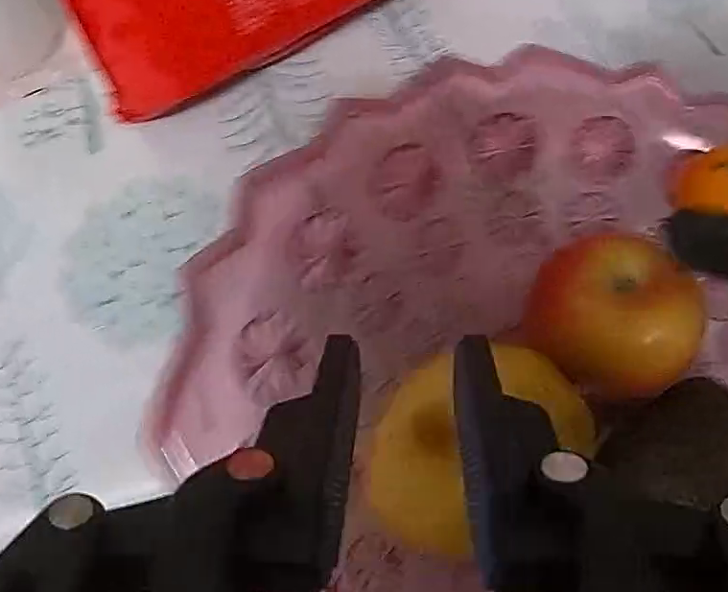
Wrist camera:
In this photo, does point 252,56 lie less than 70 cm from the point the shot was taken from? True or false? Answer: true
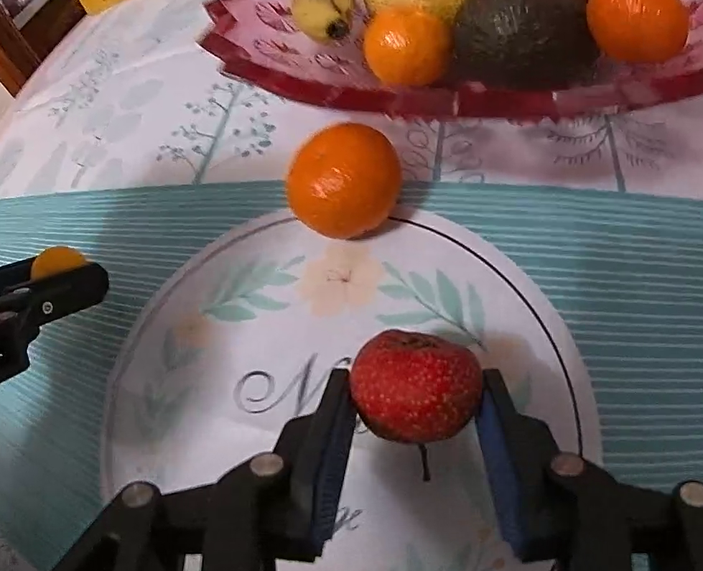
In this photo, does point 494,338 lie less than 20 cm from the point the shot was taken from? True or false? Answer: true
